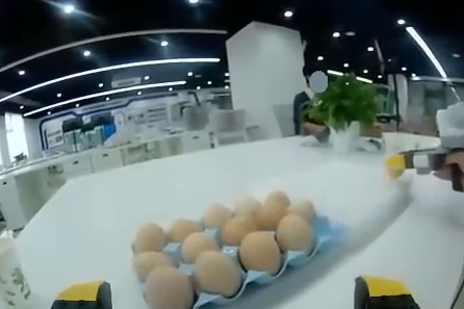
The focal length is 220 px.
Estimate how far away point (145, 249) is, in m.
0.230
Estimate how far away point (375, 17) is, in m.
2.648
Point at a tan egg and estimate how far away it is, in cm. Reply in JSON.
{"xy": [259, 254], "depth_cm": 19.4}
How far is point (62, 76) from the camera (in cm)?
353.1
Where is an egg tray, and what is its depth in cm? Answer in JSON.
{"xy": [329, 233], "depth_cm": 24.3}
